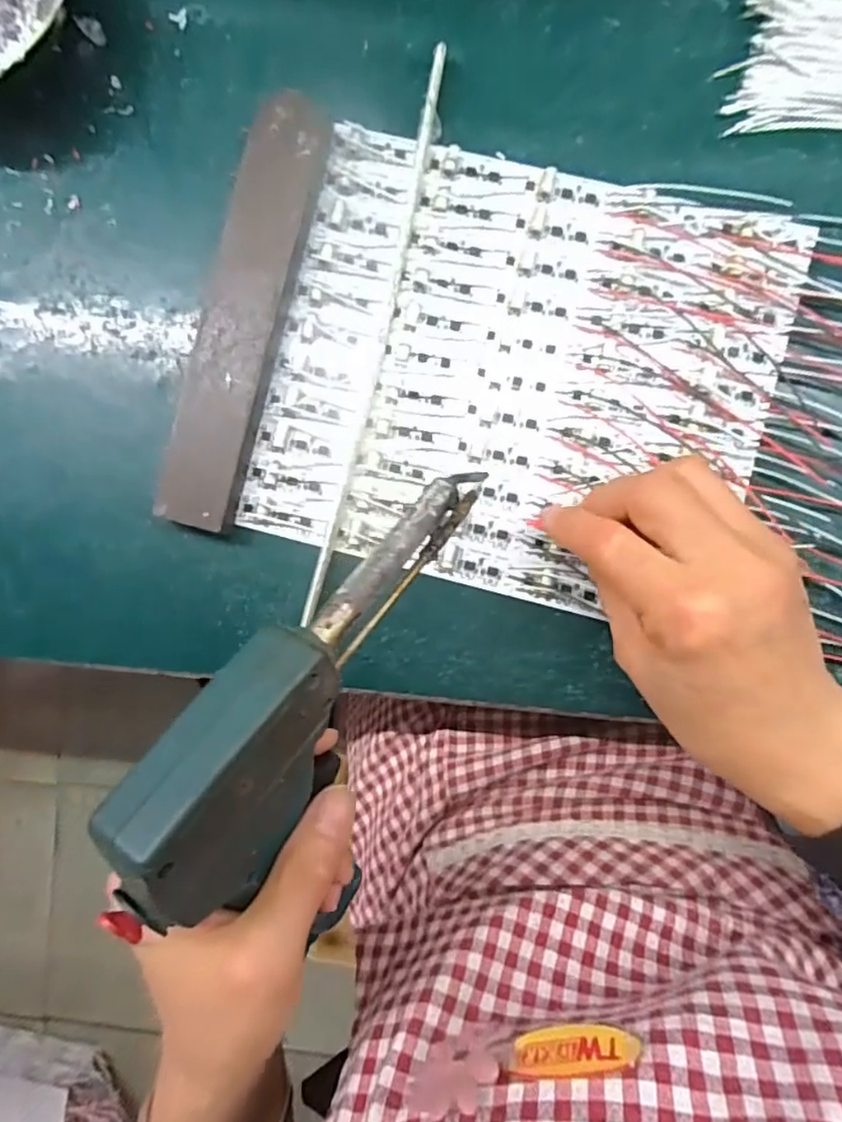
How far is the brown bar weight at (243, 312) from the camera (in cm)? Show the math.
Opposite edges: (301, 95), (187, 527)
True span ~ 20.9 cm
Apparent span = sqrt((301 - 187)**2 + (527 - 95)**2) = 447 px
Focal length ~ 640 px
Distance = focal length * true span / apparent span = 640 * 20.9 / 447 = 29.9 cm
